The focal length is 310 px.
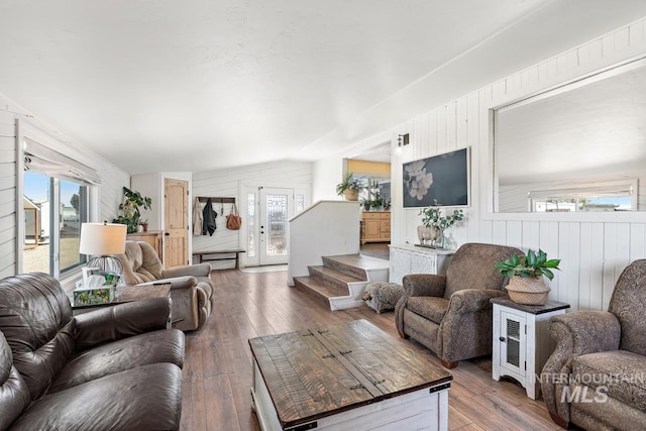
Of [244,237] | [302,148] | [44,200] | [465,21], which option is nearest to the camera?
[465,21]

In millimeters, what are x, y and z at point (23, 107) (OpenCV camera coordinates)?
(-2148, -775, 2193)

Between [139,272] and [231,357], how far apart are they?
1685 millimetres

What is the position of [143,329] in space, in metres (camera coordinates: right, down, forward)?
(-1.23, 0.78, 2.09)

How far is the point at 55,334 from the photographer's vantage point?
1.78 meters

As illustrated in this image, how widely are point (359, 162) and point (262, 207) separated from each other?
2.60m

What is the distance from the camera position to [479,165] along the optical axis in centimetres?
334

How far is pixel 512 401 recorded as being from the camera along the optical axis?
6.70 feet

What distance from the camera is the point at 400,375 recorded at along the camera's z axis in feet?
5.07

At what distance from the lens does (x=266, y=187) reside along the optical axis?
24.8 ft

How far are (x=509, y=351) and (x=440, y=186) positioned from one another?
2105 millimetres

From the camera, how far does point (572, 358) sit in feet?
5.69

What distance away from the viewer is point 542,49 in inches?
96.5

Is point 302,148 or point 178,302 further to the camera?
point 302,148

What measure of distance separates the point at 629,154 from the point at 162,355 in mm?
3666

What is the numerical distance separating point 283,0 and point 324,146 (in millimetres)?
4532

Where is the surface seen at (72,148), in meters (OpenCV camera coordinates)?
(-2.56, -0.68, 3.11)

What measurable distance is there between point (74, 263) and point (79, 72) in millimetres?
2773

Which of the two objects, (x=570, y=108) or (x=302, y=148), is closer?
(x=570, y=108)

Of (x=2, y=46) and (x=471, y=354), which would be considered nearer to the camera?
(x=2, y=46)

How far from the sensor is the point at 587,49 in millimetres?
2381

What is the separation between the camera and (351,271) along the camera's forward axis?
469cm

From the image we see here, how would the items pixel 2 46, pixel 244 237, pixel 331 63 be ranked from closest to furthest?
1. pixel 2 46
2. pixel 331 63
3. pixel 244 237
